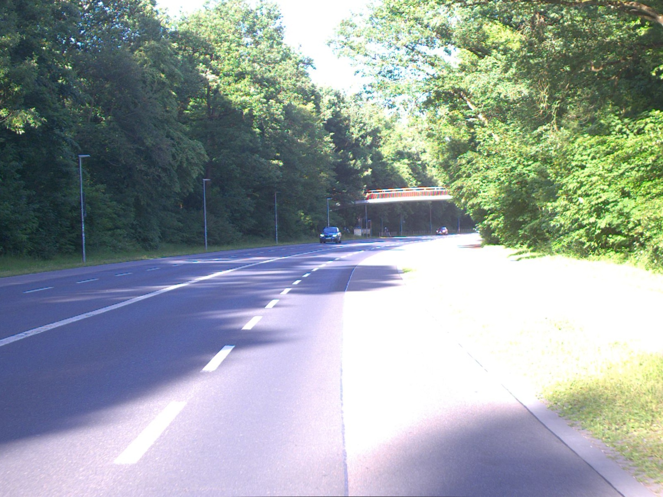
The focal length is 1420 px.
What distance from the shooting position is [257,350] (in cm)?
1786

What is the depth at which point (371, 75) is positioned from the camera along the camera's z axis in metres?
76.9

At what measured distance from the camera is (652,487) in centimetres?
859

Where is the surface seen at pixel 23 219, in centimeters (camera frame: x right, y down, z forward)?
(-1388, -130, 6416)

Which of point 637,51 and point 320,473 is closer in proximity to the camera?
point 320,473

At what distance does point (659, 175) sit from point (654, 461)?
32430mm

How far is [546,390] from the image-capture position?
1356 cm

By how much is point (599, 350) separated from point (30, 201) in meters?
51.9

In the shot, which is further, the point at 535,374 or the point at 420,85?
the point at 420,85

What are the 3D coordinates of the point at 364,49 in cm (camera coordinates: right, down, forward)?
(180, -1091, 7818)

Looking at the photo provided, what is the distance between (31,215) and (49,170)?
8.02 meters

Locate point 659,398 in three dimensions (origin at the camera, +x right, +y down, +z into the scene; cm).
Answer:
(284, 129, 1228)

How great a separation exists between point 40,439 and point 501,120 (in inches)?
2636

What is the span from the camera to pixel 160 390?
1337 centimetres

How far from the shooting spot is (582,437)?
1072cm

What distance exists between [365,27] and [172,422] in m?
68.4

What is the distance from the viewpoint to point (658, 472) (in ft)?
29.7

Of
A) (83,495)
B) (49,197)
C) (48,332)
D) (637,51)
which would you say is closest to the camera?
(83,495)

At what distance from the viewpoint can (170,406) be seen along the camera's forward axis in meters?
12.2

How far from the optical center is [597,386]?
13.7 m

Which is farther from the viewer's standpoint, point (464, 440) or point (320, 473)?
point (464, 440)

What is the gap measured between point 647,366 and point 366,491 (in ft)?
22.3

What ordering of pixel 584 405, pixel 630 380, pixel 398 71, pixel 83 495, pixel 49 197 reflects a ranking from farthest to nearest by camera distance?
pixel 398 71 > pixel 49 197 > pixel 630 380 > pixel 584 405 > pixel 83 495
